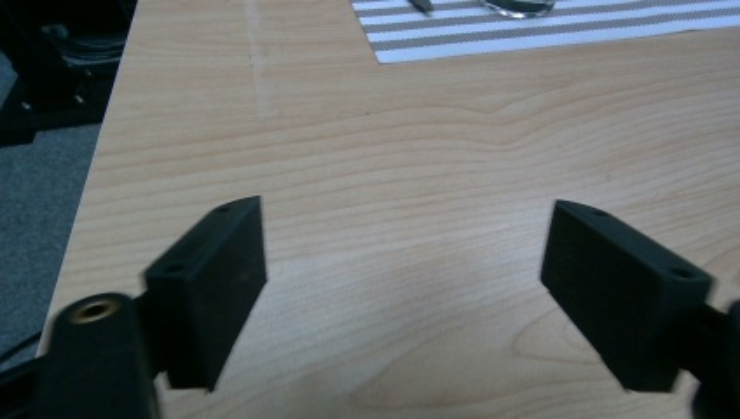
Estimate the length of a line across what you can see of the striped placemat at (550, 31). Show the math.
Actual span ≈ 22.0 cm
Endpoints: (365, 31), (674, 31)
Apparent span = 674 - 365 = 309 px
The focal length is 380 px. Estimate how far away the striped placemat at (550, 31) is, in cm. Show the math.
Depth = focal length * actual span / apparent span = 380 * 22.0 / 309 = 27.1 cm
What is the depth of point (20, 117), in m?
0.961
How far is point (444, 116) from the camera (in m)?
0.204
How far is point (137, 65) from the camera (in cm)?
22.6
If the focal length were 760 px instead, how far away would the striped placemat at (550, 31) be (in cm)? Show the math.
Depth = focal length * actual span / apparent span = 760 * 22.0 / 309 = 54.1 cm
